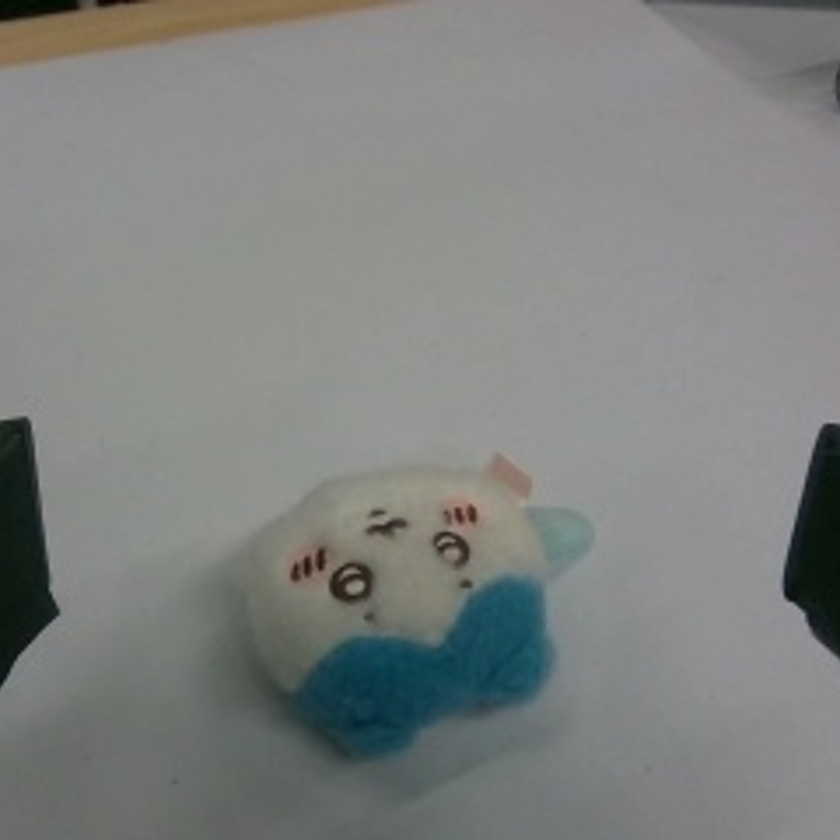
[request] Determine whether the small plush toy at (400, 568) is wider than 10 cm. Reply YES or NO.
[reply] NO
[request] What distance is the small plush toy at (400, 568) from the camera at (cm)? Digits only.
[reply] 14.7
